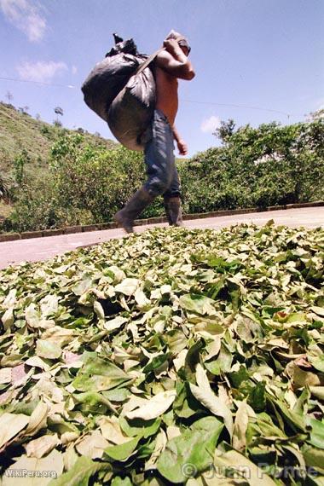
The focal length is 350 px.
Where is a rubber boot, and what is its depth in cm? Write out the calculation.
Position in the image: (133, 209)
Opposite edges: (121, 225), (147, 191)
Apparent span = √((147 - 121)² + (225 - 191)²) = 43 px
Actual span ≈ 34.5 cm
Depth = focal length × actual span / apparent span = 350 × 34.5 / 43 = 280.8 cm
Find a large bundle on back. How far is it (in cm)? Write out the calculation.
Position in the image: (123, 92)
Opposite edges: (116, 36), (129, 147)
Apparent span = √((129 - 116)² + (147 - 36)²) = 112 px
Actual span ≈ 87.5 cm
Depth = focal length × actual span / apparent span = 350 × 87.5 / 112 = 273.4 cm
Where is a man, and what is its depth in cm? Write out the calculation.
Position in the image: (162, 136)
Opposite edges: (131, 232), (177, 32)
Apparent span = √((177 - 131)² + (232 - 32)²) = 205 px
Actual span ≈ 162.8 cm
Depth = focal length × actual span / apparent span = 350 × 162.8 / 205 = 278.0 cm
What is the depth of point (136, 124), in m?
2.795
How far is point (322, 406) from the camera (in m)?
0.955
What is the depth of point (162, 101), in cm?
282.0
